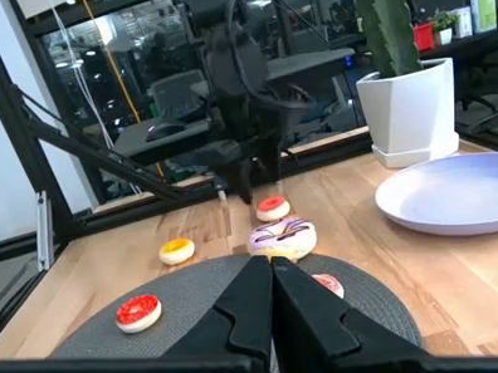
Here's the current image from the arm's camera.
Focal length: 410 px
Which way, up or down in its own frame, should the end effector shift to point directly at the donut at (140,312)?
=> Down.
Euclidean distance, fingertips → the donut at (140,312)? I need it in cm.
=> Roughly 35.3 cm.
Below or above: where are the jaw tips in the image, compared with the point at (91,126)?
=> Below.
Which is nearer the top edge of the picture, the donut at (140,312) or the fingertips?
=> The fingertips.
